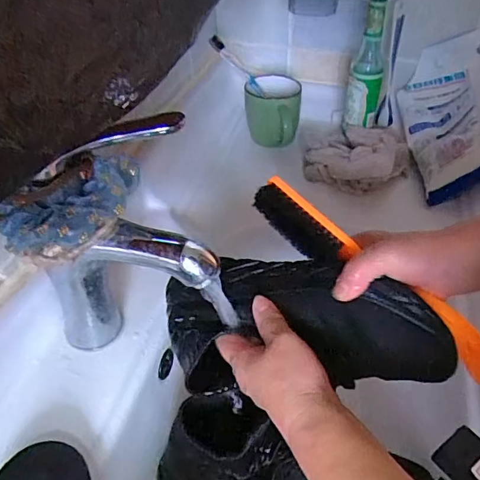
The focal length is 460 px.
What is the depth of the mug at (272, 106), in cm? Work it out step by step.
Edge pixels: (272, 74), (272, 148)
True size ≈ 11.7 cm
Size in pixels = 148 - 74 = 74 px
Depth = focal length · true size / size in pixels = 460 · 11.7 / 74 = 72.7 cm
